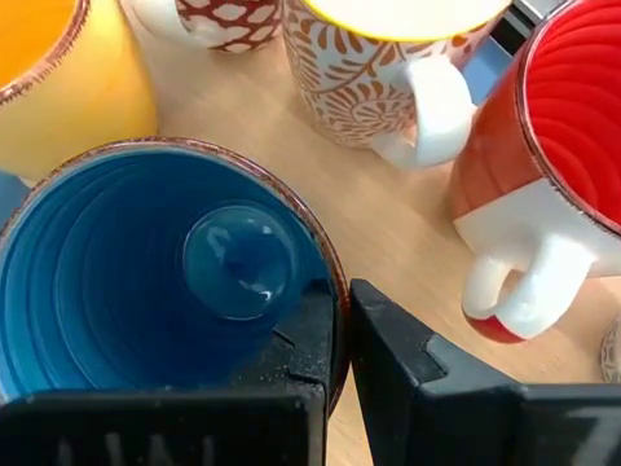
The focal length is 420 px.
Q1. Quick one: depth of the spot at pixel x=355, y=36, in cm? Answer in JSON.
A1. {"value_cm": 12.6}

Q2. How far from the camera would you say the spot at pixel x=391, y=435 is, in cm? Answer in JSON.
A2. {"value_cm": 7.3}

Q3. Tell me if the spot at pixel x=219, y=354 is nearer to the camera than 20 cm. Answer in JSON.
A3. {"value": true}

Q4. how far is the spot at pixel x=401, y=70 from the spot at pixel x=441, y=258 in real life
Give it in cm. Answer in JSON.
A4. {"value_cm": 10.8}

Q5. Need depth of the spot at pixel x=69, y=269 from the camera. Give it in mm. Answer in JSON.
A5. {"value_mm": 117}

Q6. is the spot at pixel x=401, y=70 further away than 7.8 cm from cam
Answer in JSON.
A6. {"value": true}

